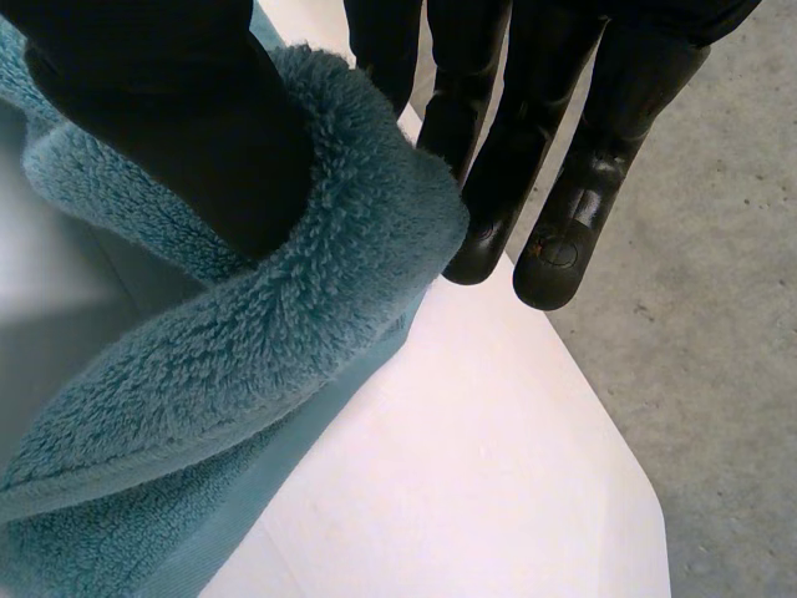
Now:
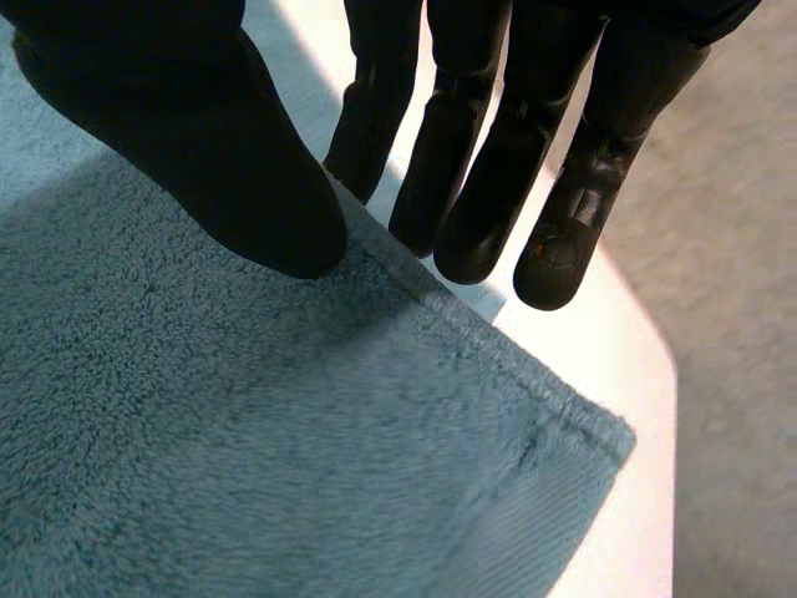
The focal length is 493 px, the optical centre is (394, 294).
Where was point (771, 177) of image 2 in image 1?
[739, 347]
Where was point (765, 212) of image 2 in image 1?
[736, 375]
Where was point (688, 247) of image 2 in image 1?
[671, 398]
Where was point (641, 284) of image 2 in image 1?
[630, 427]
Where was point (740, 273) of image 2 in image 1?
[717, 425]
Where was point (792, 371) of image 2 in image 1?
[767, 519]
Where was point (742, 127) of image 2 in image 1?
[714, 304]
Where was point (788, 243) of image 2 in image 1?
[757, 403]
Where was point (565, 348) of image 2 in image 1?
[579, 505]
